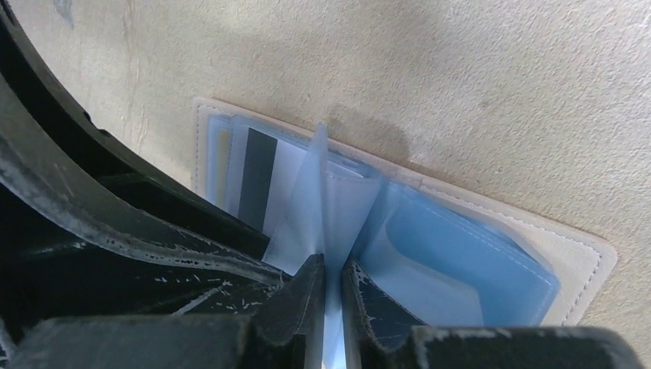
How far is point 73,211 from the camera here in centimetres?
6.8

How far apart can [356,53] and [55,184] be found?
0.092 meters

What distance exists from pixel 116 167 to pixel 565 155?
125 mm

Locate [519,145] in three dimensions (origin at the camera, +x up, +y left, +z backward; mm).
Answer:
(11, -56, -108)

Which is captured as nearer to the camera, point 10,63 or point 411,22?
point 10,63

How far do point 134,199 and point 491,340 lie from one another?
0.346 ft

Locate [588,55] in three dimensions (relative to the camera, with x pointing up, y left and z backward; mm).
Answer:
(33, -67, -93)

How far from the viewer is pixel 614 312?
10.7 cm

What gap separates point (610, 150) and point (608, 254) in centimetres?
2.9

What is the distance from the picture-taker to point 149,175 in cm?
11.4

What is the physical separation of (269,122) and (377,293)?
84 millimetres

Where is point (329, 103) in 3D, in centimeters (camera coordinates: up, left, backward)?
(2.9, -0.2, -13.5)

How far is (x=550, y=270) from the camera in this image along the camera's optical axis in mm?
109

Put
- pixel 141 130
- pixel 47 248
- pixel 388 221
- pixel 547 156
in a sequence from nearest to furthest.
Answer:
pixel 47 248, pixel 547 156, pixel 388 221, pixel 141 130

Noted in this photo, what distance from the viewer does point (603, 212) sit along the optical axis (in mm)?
101

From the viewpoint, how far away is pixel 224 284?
11.8 centimetres

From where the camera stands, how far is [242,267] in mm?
118

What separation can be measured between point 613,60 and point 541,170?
3.2 cm

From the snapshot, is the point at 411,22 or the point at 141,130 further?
the point at 141,130

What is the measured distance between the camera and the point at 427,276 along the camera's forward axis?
0.131 m

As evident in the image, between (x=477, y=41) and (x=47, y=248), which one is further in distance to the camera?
(x=477, y=41)

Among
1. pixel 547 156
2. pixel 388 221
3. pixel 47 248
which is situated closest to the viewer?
pixel 47 248

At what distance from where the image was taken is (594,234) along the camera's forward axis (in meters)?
0.104
